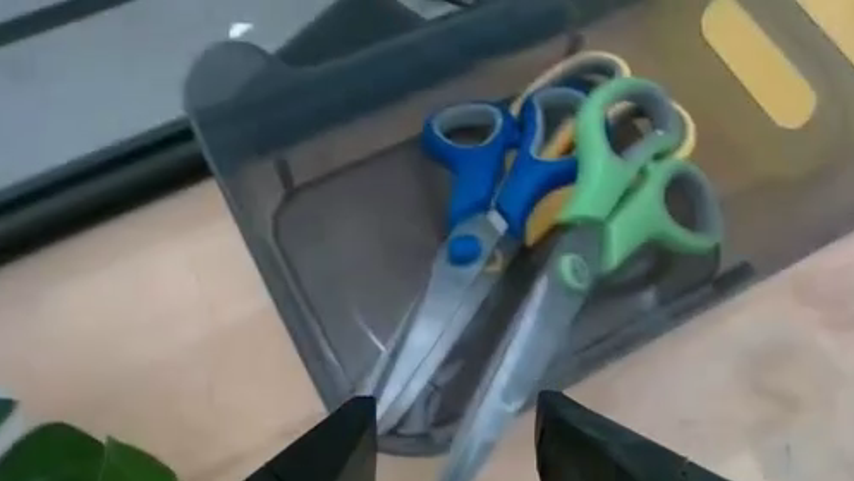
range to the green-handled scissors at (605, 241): 16.4 cm
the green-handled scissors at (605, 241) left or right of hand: right
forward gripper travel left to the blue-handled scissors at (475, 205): 8.5 cm
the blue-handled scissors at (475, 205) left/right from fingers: 1.3 cm to the right
